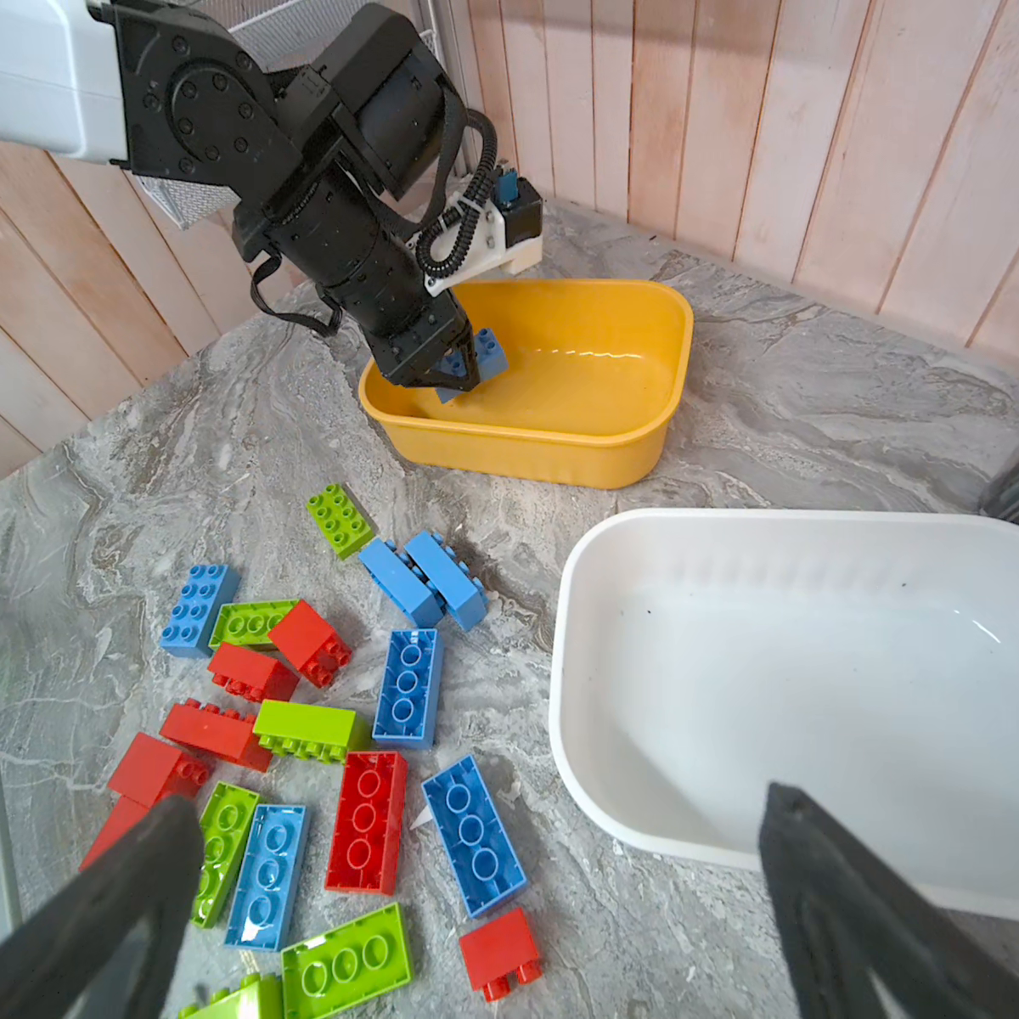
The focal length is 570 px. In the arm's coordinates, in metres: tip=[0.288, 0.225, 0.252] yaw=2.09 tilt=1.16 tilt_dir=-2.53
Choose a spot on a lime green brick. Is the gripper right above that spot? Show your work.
Lime green brick: at (225, 822)
Going straight down, the gripper lands at: (573, 936)
Gap right in the picture ≈ -0.197 m
Gap up in the picture ≈ 0.056 m
Picture right, in the arm's axes = (cos(yaw), sin(yaw)) = (cos(2.09), sin(2.09)) = (-0.496, 0.868)
Picture up, in the arm's axes = (-sin(yaw), cos(yaw)) = (-0.868, -0.496)
Move = gap right * picture right + gap up * picture up = -0.197 * (-0.496, 0.868) + 0.056 * (-0.868, -0.496) = (0.049, -0.199) m
New position = tip + move = (0.288, 0.225) + (0.049, -0.199) = (0.337, 0.026) m
Length of the move = sqrt(0.049^2 + (-0.199)^2) = 0.205 m
Lined up (within 0.02 m)? 0.205 >= 0.02, so no
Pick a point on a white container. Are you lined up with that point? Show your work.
White container: at (910, 663)
Going straight down, the gripper lands at: (573, 936)
Gap right in the picture ≈ 0.195 m
Gap up in the picture ≈ 0.107 m
Picture right, in the arm's axes = (cos(yaw), sin(yaw)) = (cos(2.09), sin(2.09)) = (-0.496, 0.868)
Picture up, in the arm's axes = (-sin(yaw), cos(yaw)) = (-0.868, -0.496)
Move = gap right * picture right + gap up * picture up = 0.195 * (-0.496, 0.868) + 0.107 * (-0.868, -0.496) = (-0.190, 0.116) m
New position = tip + move = (0.288, 0.225) + (-0.190, 0.116) = (0.098, 0.341) m
Length of the move = sqrt((-0.190)^2 + 0.116^2) = 0.223 m
Lined up (within 0.02 m)? 0.223 >= 0.02, so no
